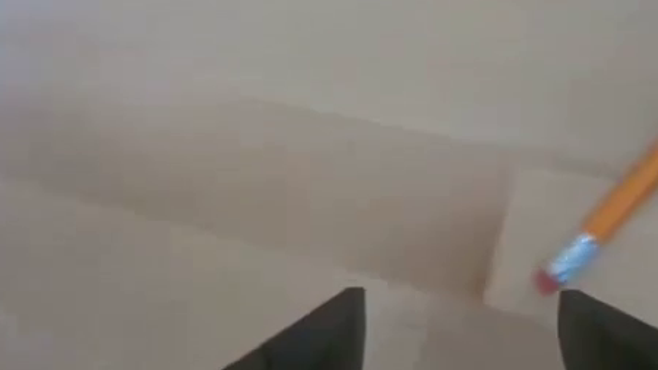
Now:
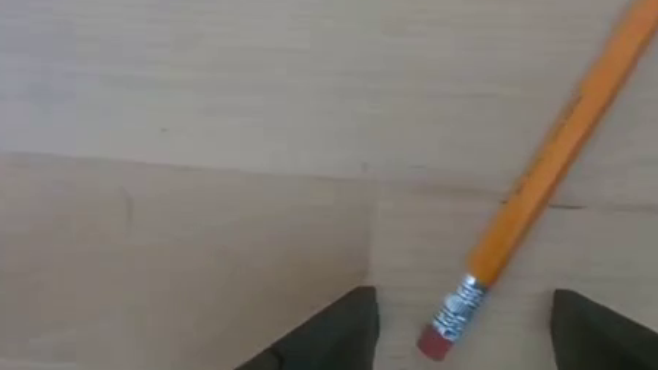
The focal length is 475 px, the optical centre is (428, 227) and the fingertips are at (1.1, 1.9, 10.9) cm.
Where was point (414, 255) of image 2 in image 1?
[541, 213]
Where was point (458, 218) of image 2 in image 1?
[582, 191]
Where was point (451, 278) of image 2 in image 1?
[568, 234]
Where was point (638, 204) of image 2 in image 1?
out of view
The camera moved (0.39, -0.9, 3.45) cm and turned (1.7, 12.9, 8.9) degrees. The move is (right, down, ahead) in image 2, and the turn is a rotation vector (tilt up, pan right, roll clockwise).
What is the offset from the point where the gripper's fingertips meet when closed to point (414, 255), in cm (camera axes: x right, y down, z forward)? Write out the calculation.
In image 1: (541, 213)
Lens distortion: small
With the camera's turn undone = (541, 213) rotated by (-1.7, -12.9, -8.9) degrees = (430, 219)
Disparity in y = 219 - 255 = -36 px
Pixels from centre = 219 - 227 = -8 px
Depth = (focal length * move down - pixels from centre * move ahead) / disparity = (475 * (-0.9) - (-8) * 3.45) / (-36) = (-427.5 - (-27.6)) / (-36) = -399.9 / (-36) = 11.1 cm
Right of the camera = (x - centre x) * depth / focal length = (414 - 428) * 11.1 / 475 = -0.3 cm
Down from the camera = (y - centre y) * depth / focal length = (255 - 227) * 11.1 / 475 = 0.7 cm
Offset = (right, down, depth) - fingertips = (-0.3, 0.7, 11.1) - (1.1, 1.9, 10.9) = (-1.4, -1.2, 0.2) cm
Would closing now pinch that exact spot? maybe
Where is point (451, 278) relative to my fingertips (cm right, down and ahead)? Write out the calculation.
In image 1: (568, 234)
Lens distortion: small
With the camera's turn undone = (568, 234) rotated by (-1.7, -12.9, -8.9) degrees = (458, 235)
Disparity in y = 235 - 278 = -43 px
Pixels from centre = 235 - 227 = 8 px
Depth = (focal length * move down - pixels from centre * move ahead) / disparity = (475 * (-0.9) - 8 * 3.45) / (-43) = (-427.5 - 27.6) / (-43) = -455.1 / (-43) = 10.6 cm
Right of the camera = (x - centre x) * depth / focal length = (451 - 428) * 10.6 / 475 = 0.5 cm
Down from the camera = (y - centre y) * depth / focal length = (278 - 227) * 10.6 / 475 = 1.1 cm
Offset = (right, down, depth) - fingertips = (0.5, 1.1, 10.6) - (1.1, 1.9, 10.9) = (-0.6, -0.8, -0.3) cm
Would closing now pinch that exact spot? yes
